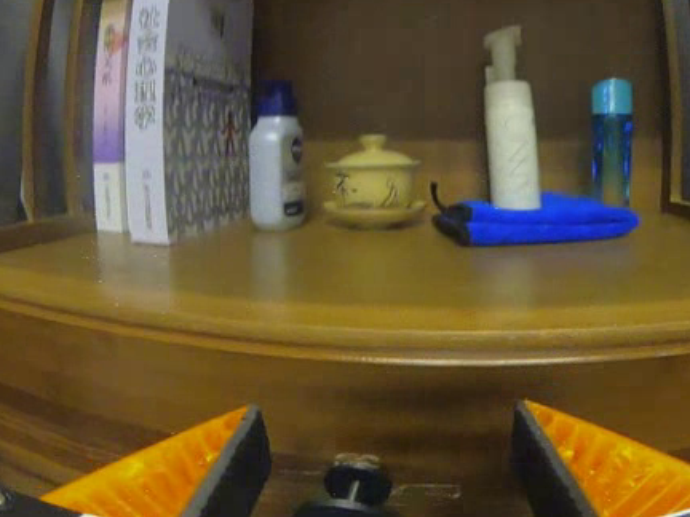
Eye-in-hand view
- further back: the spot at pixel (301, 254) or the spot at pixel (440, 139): The spot at pixel (440, 139)
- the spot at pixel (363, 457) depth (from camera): 20.5cm
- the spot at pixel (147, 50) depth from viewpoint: 32.4cm
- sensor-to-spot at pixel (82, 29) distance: 35.3cm
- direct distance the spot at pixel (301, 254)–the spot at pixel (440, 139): 24.8cm
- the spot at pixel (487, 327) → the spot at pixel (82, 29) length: 39.7cm
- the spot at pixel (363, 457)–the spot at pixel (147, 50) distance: 32.1cm
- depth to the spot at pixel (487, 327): 20.0cm
